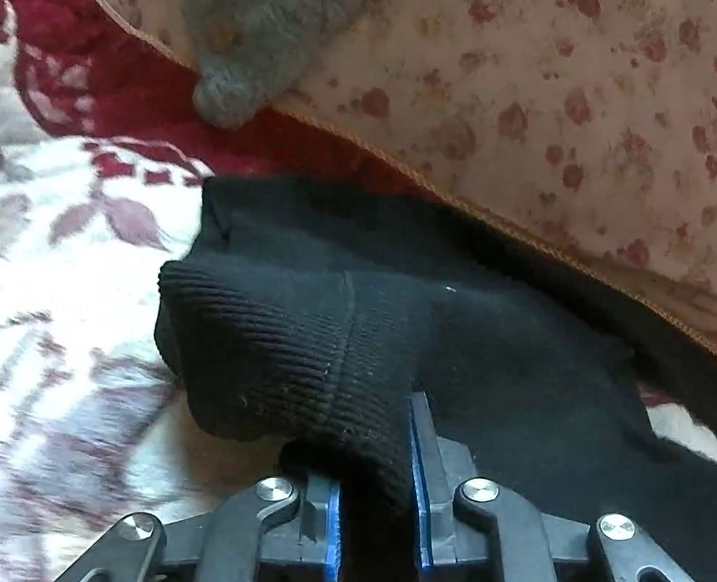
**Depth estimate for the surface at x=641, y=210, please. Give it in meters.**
0.334m

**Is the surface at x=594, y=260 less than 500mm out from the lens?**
Yes

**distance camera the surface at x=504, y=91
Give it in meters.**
0.330m

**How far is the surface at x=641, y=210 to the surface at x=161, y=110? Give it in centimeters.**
42.4cm

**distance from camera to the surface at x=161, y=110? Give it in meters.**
0.335m

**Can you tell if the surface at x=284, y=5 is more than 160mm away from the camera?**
Yes

